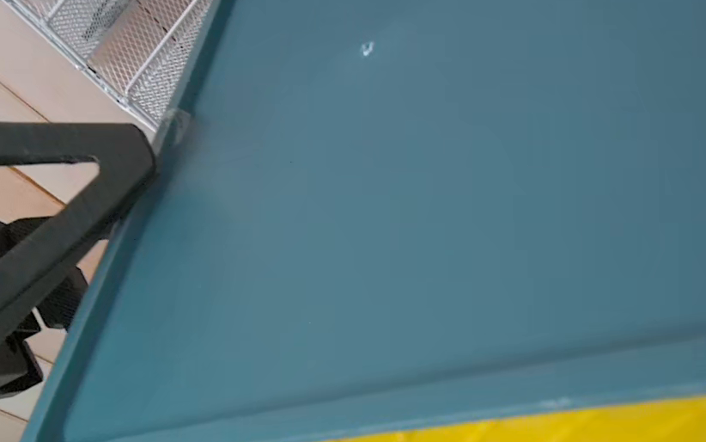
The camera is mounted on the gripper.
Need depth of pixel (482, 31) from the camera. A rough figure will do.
128 mm
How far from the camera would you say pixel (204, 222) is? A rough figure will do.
153 mm
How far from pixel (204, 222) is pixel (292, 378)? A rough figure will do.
65 mm
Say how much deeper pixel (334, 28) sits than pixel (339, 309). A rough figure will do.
69 mm
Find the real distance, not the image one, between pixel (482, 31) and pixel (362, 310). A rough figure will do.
64 mm
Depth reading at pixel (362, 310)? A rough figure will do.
100 mm
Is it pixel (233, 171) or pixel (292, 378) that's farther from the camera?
pixel (233, 171)
